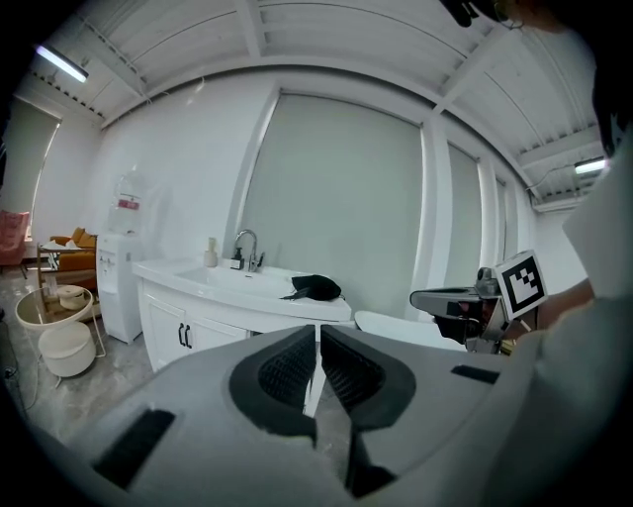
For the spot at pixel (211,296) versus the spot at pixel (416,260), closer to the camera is the spot at pixel (211,296).
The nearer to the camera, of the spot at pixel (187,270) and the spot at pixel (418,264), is the spot at pixel (187,270).
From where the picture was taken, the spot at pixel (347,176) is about 1166 mm away.
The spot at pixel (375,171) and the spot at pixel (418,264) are 926 mm apart.
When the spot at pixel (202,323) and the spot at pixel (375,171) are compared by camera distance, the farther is the spot at pixel (375,171).
